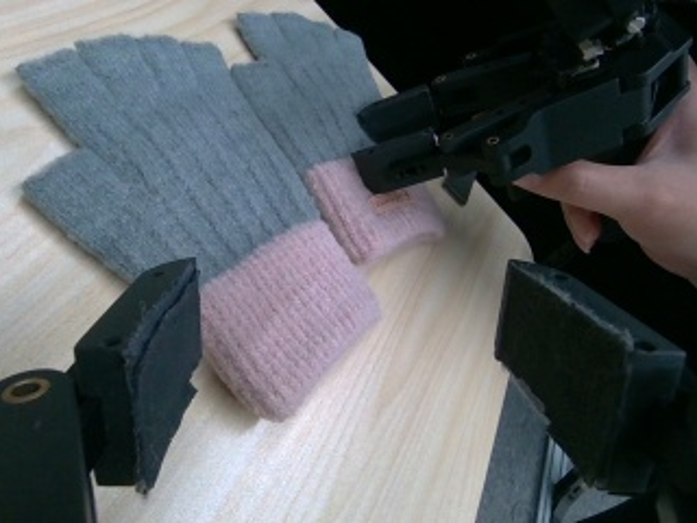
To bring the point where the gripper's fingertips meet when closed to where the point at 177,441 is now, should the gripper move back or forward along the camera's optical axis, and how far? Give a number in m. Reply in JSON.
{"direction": "forward", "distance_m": 0.034}

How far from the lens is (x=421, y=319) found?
0.244 m

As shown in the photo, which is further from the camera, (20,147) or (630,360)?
(20,147)

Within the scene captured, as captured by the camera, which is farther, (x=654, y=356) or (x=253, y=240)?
(x=253, y=240)

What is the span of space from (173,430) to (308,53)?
234mm

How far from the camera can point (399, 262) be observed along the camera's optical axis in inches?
9.88

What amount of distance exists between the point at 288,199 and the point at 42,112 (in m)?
0.099

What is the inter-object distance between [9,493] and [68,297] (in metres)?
0.113

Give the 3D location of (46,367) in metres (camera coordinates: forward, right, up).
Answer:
(0.133, -0.090, -0.032)

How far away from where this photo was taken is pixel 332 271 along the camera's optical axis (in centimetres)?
19.6

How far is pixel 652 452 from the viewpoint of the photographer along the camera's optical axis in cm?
7.4

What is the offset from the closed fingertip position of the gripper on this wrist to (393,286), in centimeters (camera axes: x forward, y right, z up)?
(12.7, 2.2, -0.5)

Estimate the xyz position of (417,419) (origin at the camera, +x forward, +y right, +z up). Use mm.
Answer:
(214, 30, -71)

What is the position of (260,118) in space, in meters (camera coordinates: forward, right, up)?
(0.219, -0.042, 0.067)

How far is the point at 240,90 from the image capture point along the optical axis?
222mm

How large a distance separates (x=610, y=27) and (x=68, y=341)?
0.741 feet

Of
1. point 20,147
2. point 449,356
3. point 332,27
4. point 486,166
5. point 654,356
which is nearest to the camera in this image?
point 654,356

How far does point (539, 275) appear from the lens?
93 mm

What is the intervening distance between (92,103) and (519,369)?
0.169 metres

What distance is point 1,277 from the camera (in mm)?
135

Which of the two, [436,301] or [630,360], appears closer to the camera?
[630,360]

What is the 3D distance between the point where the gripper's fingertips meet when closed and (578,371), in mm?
51

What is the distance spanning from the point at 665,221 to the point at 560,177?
51mm

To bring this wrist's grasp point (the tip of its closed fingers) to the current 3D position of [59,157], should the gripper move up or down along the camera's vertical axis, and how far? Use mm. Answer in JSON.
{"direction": "up", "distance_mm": 44}

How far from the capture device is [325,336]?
0.583 feet

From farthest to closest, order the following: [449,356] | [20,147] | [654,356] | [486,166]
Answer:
[449,356]
[486,166]
[20,147]
[654,356]

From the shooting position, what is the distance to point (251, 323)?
16.2 centimetres
